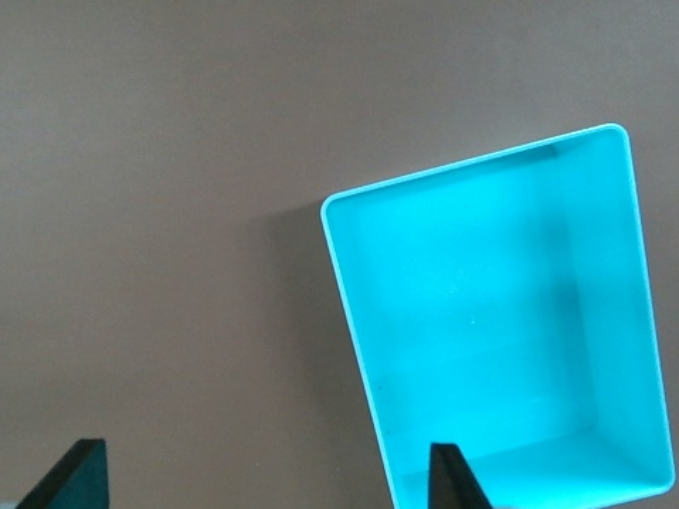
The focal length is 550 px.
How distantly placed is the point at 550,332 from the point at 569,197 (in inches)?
5.27

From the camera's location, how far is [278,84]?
0.491 metres

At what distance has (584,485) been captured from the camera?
0.502m

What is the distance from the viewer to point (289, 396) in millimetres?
544

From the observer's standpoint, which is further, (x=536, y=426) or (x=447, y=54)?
(x=536, y=426)

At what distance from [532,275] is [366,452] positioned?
0.243 meters

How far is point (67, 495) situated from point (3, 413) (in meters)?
0.495

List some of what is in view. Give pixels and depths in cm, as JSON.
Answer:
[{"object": "bin", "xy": [498, 325], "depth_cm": 54.8}]

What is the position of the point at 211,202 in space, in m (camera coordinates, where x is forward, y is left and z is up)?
(0.504, 0.119, 0.049)

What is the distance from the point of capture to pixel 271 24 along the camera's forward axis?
1.582 ft

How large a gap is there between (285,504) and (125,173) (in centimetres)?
36.9

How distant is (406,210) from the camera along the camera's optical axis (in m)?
0.520

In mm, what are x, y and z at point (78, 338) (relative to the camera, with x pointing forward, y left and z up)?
(515, 253, -81)

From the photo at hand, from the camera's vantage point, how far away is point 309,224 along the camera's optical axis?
51.6 centimetres

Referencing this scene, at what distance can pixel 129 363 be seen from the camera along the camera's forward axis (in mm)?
524

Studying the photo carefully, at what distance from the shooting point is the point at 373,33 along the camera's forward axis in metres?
0.491

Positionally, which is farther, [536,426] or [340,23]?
[536,426]
